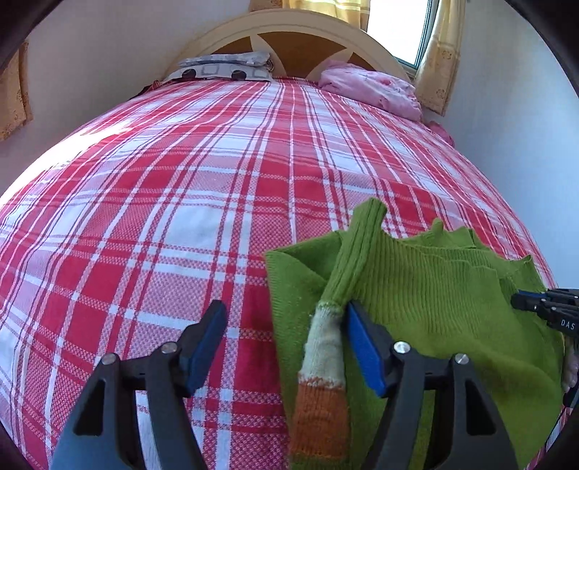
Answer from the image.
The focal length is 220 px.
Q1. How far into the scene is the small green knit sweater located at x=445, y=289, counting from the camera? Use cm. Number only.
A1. 14.3

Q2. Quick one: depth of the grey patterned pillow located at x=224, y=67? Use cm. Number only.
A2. 86.4

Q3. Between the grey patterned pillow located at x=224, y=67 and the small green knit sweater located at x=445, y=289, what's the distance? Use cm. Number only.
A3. 130.7

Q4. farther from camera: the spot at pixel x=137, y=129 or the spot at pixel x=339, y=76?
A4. spot at pixel x=339, y=76

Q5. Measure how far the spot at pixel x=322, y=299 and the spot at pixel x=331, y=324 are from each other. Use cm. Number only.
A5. 1.4

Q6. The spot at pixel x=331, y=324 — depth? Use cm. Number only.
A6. 10.4

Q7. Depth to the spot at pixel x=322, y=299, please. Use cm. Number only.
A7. 11.4

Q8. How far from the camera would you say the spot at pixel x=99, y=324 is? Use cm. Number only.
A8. 10.2

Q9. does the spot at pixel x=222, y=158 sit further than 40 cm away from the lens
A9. No

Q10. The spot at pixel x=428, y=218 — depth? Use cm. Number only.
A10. 23.6

